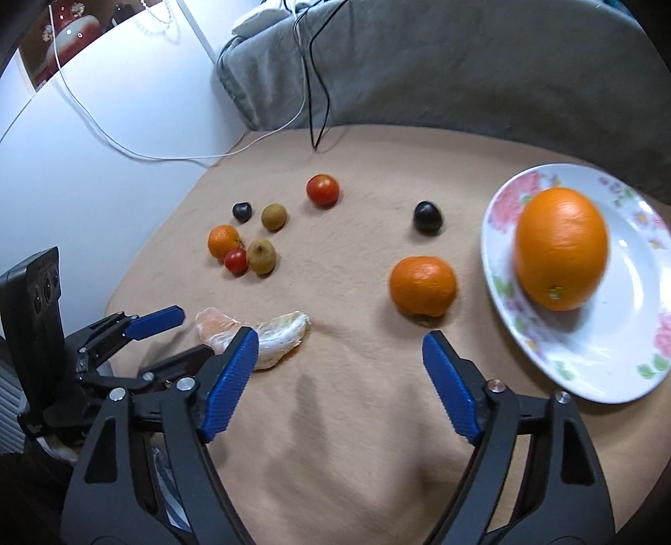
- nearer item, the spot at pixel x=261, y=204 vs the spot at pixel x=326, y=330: spot at pixel x=326, y=330
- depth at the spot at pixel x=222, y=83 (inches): 14
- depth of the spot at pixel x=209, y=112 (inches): 15
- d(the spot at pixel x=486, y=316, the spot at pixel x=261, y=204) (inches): 10
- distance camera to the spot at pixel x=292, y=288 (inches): 8
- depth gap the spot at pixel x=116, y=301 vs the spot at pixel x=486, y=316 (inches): 7
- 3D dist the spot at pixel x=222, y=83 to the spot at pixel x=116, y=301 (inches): 17
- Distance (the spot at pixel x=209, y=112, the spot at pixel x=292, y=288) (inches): 16
